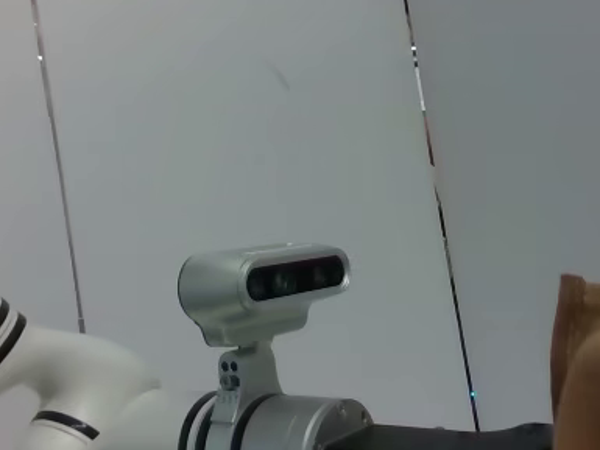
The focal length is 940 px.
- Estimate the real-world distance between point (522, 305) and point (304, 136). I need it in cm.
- Roughly 28.0 cm.
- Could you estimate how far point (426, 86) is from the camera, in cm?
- Roughly 101.9 cm.
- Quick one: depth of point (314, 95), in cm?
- Roughly 97.4 cm.
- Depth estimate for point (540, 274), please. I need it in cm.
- Roughly 90.7 cm.
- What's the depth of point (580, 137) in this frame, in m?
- Roughly 0.827 m.
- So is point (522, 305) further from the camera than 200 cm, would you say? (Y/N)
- N.
